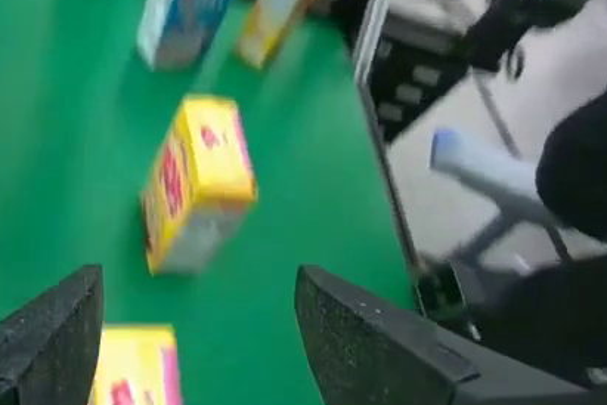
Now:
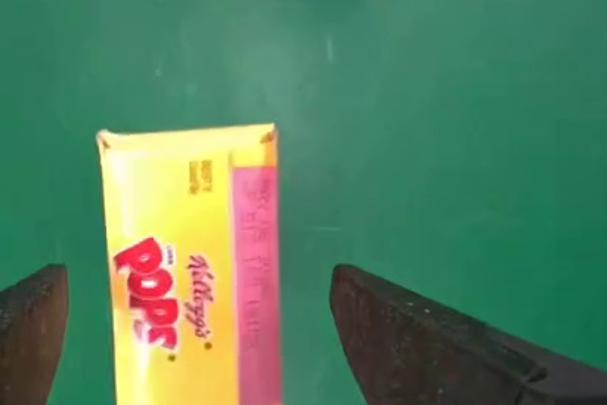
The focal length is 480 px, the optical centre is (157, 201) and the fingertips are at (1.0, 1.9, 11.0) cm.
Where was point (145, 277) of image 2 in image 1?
[122, 399]
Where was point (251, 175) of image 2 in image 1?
[168, 353]
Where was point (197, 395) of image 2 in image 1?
out of view
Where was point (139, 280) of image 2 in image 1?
[119, 401]
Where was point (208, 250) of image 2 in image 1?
[152, 388]
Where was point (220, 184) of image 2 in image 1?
[155, 355]
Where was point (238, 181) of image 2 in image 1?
[163, 355]
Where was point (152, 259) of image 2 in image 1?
[125, 389]
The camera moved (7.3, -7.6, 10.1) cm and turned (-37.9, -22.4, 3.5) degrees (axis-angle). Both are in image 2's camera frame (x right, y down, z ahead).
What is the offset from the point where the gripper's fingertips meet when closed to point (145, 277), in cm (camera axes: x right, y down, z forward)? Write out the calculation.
Same point in image 1: (122, 399)
Lens distortion: small
Corrected for the turn = (122, 399) rotated by (37.9, 22.4, -3.5) degrees = (322, 61)
Parallax in y = 61 − 277 = -216 px
Pixels from centre = 61 − 201 = -140 px
Depth = (focal length × move down − pixels from centre × move ahead) ÷ parallax = (480 × (-7.6) − (-140) × 10.1) ÷ (-216) = (-3648 − (-1414)) ÷ (-216) = -2234 ÷ (-216) = 10.3 cm
Right of the camera = (x − centre x) × depth ÷ focal length = (145 − 157) × 10.3 ÷ 480 = -0.3 cm
Down from the camera = (y − centre y) × depth ÷ focal length = (277 − 201) × 10.3 ÷ 480 = 1.6 cm
Offset = (right, down, depth) − fingertips = (-0.3, 1.6, 10.3) − (1.0, 1.9, 11.0) = (-1.3, -0.3, -0.7) cm
Between the fingers? yes
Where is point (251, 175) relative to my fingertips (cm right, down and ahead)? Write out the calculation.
Same point in image 1: (168, 353)
Lens distortion: small
Corrected for the turn = (168, 353) rotated by (37.9, 22.4, -3.5) degrees = (378, 10)
Parallax in y = 10 − 175 = -165 px
Pixels from centre = 10 − 201 = -191 px
Depth = (focal length × move down − pixels from centre × move ahead) ÷ parallax = (480 × (-7.6) − (-191) × 10.1) ÷ (-165) = (-3648 − (-1929.1)) ÷ (-165) = -1718.9 ÷ (-165) = 10.4 cm
Right of the camera = (x − centre x) × depth ÷ focal length = (251 − 157) × 10.4 ÷ 480 = 2.0 cm
Down from the camera = (y − centre y) × depth ÷ focal length = (175 − 201) × 10.4 ÷ 480 = -0.6 cm
Offset = (right, down, depth) − fingertips = (2.0, -0.6, 10.4) − (1.0, 1.9, 11.0) = (1.0, -2.5, -0.6) cm
Between the fingers? no
